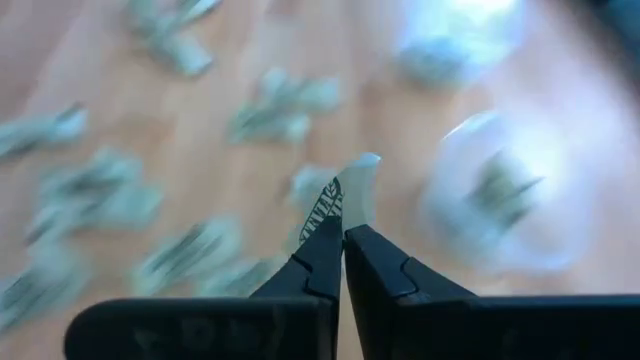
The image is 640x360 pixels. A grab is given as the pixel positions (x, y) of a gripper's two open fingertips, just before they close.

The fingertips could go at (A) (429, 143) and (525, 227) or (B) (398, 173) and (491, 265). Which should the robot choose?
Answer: A

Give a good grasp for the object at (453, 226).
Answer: [[419, 149], [508, 246]]

